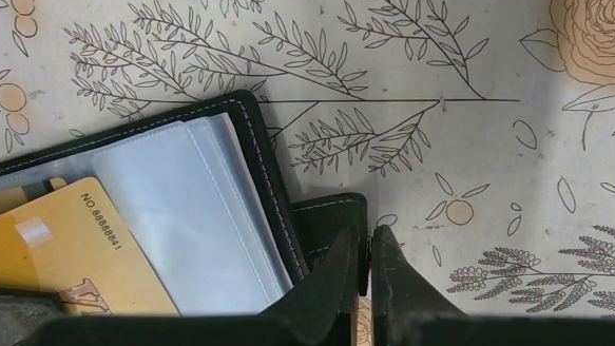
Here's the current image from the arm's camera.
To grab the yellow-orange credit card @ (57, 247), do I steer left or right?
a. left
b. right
a
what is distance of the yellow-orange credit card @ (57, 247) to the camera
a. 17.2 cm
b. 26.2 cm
a
